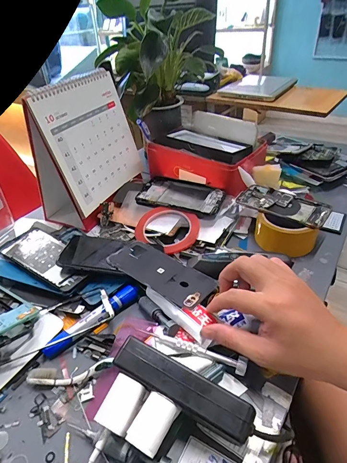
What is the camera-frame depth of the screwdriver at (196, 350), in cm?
34.7
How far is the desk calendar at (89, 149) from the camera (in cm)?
57.7
